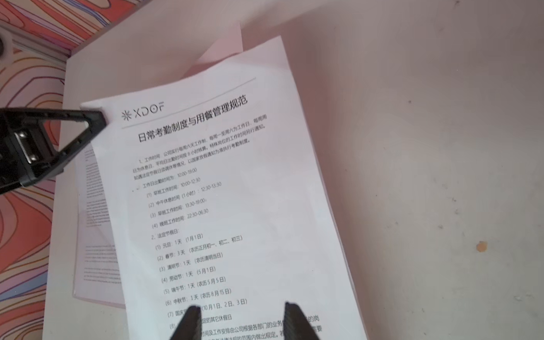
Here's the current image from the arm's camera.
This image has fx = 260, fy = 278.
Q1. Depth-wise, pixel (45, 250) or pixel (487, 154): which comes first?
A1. Pixel (487, 154).

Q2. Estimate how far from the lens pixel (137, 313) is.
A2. About 0.238 metres.

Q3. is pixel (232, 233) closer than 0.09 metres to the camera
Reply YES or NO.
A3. NO.

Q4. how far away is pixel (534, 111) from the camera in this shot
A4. About 0.210 metres.

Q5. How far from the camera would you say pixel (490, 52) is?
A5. About 0.226 metres.

